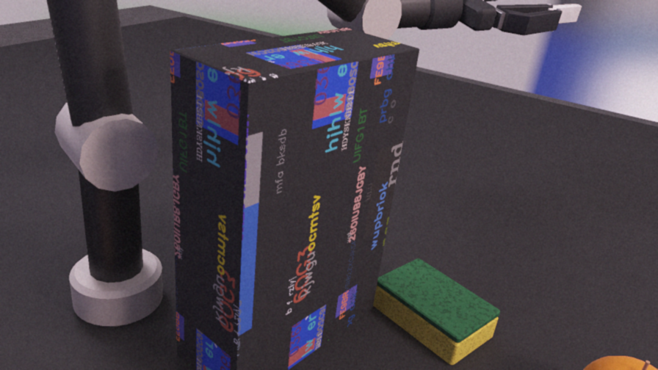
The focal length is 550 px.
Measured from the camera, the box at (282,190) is 33.2cm away.
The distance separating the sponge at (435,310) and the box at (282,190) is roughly 19.7cm.
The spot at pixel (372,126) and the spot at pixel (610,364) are 23.1cm apart.
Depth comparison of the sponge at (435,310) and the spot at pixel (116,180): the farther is the sponge at (435,310).
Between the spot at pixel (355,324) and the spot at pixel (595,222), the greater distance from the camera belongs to the spot at pixel (595,222).
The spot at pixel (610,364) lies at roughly 38.0cm from the camera.
